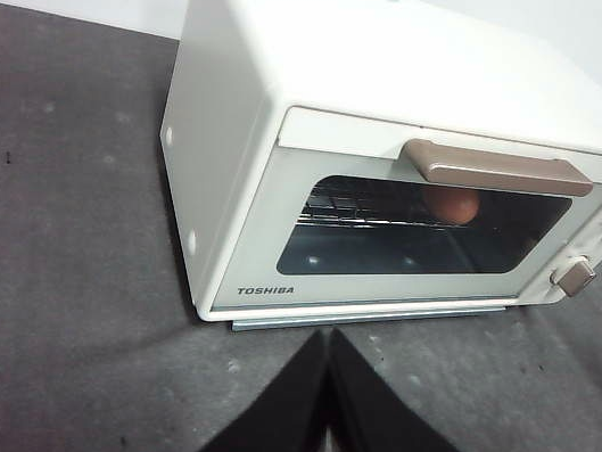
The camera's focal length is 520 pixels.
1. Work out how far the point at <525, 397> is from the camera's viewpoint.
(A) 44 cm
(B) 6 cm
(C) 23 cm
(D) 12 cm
(A) 44 cm
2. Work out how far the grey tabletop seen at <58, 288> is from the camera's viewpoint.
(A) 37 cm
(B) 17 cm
(A) 37 cm
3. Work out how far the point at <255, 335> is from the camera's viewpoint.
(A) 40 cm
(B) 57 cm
(A) 40 cm
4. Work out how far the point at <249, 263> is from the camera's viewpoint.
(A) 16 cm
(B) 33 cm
(B) 33 cm
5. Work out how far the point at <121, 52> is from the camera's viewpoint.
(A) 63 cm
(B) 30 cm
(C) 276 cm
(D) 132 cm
(A) 63 cm
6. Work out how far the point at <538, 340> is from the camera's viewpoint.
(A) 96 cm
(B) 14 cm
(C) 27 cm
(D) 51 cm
(D) 51 cm
